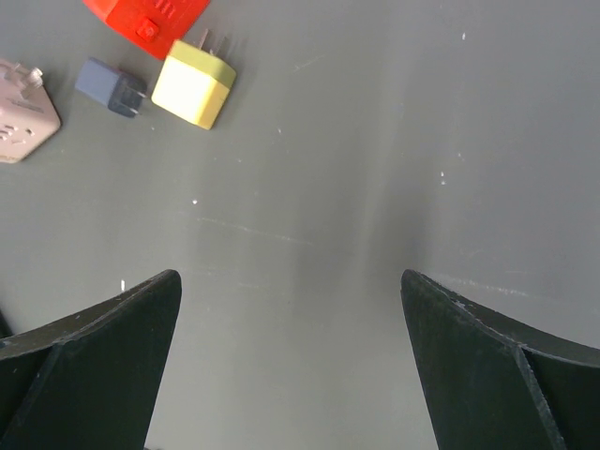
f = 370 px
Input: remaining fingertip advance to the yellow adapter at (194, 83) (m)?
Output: Approximately 0.146 m.
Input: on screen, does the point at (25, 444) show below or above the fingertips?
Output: Below.
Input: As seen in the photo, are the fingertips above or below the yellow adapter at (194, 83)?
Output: Below.
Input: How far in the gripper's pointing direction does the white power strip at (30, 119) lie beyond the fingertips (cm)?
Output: Approximately 15.9 cm.
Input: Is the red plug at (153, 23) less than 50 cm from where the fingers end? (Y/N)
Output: Y.
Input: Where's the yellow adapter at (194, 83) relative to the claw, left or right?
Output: Left.
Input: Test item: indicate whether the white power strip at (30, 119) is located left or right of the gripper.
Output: Left.
